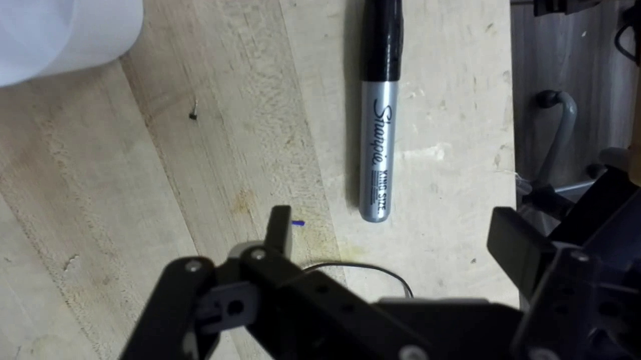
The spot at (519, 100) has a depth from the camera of 46.6 inches.
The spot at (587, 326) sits 3.1 inches from the camera.
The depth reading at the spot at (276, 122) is 8.9 inches.
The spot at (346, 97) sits 8.9 inches from the camera.
